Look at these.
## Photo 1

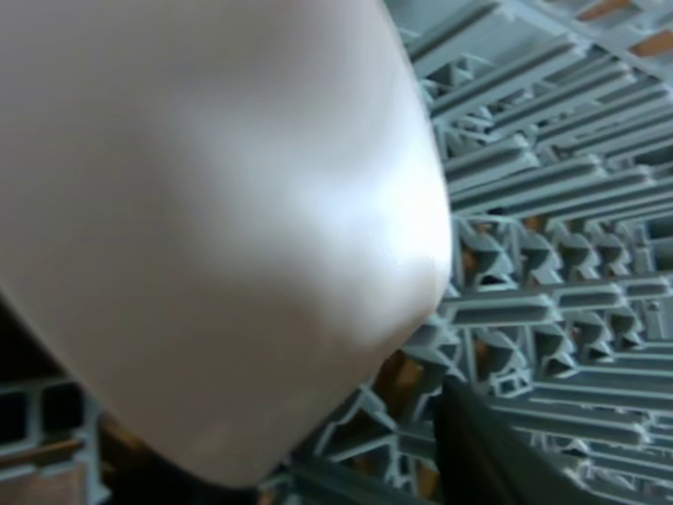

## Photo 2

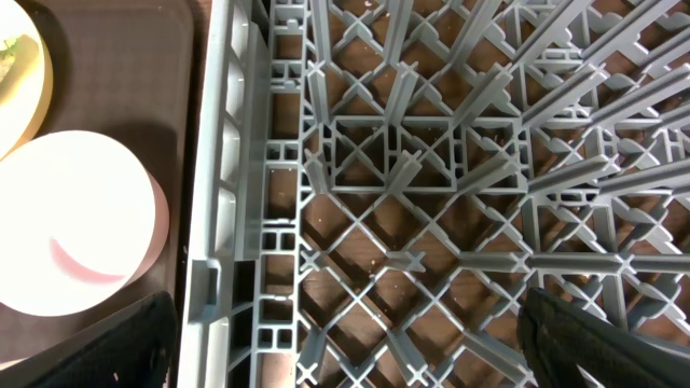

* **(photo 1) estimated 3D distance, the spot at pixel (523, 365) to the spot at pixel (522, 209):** 9.2 centimeters
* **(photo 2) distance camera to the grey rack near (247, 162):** 22.4 centimeters
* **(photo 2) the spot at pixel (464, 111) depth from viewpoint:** 24.5 centimeters
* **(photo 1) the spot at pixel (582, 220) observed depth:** 32.4 centimeters
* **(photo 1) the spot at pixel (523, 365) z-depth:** 25.6 centimeters
